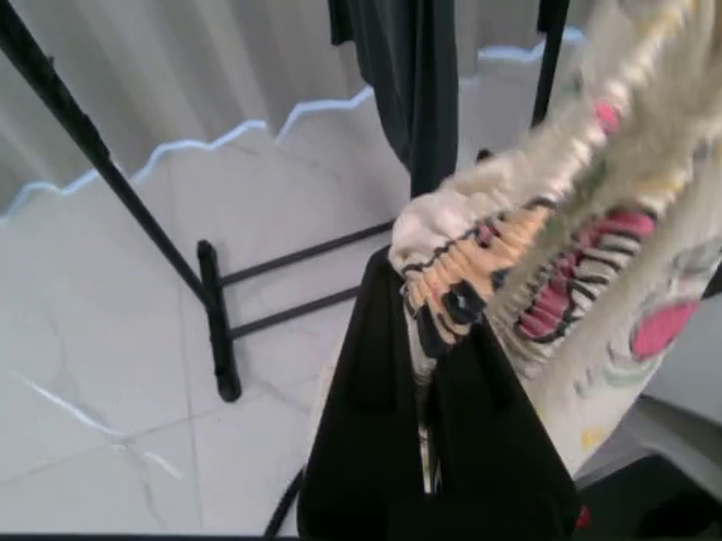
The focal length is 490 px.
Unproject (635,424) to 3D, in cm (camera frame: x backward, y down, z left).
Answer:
(-57.8, 18.6, -33.2)

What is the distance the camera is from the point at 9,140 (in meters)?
1.212

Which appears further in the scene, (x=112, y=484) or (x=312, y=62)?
(x=312, y=62)

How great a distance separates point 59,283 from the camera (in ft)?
3.810

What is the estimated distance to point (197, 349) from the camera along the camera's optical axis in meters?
1.011

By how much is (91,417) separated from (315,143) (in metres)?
0.848

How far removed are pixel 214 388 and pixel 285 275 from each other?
0.936 ft

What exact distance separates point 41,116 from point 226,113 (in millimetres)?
446

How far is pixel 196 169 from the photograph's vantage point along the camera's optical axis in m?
1.338

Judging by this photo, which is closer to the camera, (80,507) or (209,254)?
(80,507)

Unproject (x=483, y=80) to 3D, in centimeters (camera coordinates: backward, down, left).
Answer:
(-140.2, -55.1, -35.6)

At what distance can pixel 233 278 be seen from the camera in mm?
1098

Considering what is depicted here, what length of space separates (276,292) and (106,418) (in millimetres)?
414

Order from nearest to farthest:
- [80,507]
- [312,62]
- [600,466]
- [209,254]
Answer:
[600,466] < [80,507] < [209,254] < [312,62]

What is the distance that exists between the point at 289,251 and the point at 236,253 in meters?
0.128

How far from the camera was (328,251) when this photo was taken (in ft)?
3.657

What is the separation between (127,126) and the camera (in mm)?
1274

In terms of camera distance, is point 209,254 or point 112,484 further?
point 209,254

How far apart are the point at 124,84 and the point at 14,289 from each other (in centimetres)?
56.5

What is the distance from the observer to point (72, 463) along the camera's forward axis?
90.1 cm

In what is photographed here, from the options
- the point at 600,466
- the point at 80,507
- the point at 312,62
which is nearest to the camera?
the point at 600,466

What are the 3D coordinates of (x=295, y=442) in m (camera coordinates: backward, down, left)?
(-0.877, 0.311, 0.117)

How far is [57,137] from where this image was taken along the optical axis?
124.6 cm
